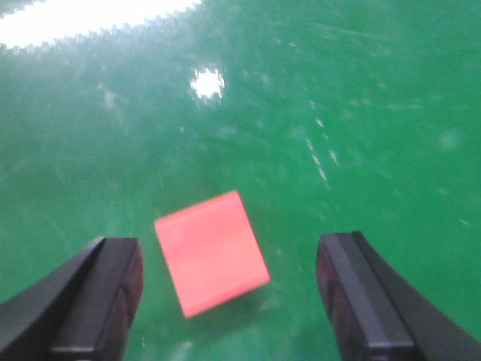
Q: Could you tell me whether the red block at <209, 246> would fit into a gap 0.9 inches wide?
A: No.
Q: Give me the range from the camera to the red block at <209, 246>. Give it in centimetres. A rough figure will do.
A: 15 centimetres.
